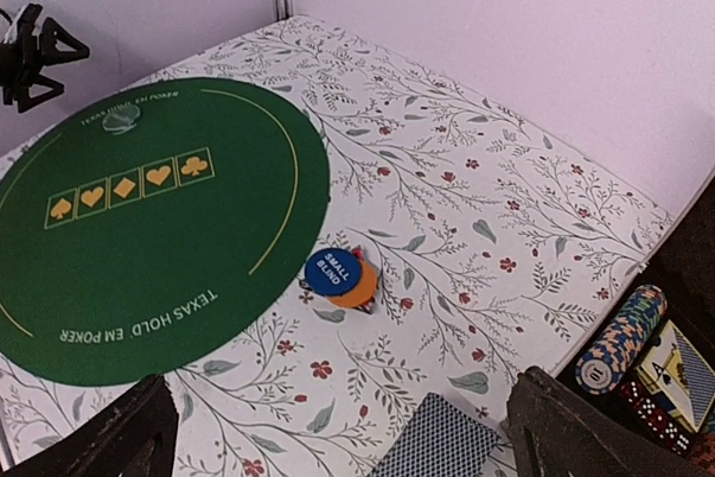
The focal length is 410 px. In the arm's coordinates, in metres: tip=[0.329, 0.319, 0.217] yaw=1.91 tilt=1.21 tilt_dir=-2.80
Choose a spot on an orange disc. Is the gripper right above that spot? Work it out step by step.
Orange disc: at (365, 288)
Going straight down, the gripper lands at: (346, 469)
Gap right in the picture ≈ 0.020 m
Gap up in the picture ≈ 0.148 m
Picture right, in the arm's axes = (cos(yaw), sin(yaw)) = (cos(1.91), sin(1.91)) = (-0.333, 0.943)
Picture up, in the arm's axes = (-sin(yaw), cos(yaw)) = (-0.943, -0.333)
Move = gap right × picture right + gap up × picture up = 0.020 × (-0.333, 0.943) + 0.148 × (-0.943, -0.333) = (-0.146, -0.030) m
Target = tip + move = (0.329, 0.319) + (-0.146, -0.030) = (0.183, 0.289) m
Length of the move = √((-0.146)² + (-0.030)²) = 0.149 m
Lined up (within 0.02 m)? 0.149 ≥ 0.02, so no
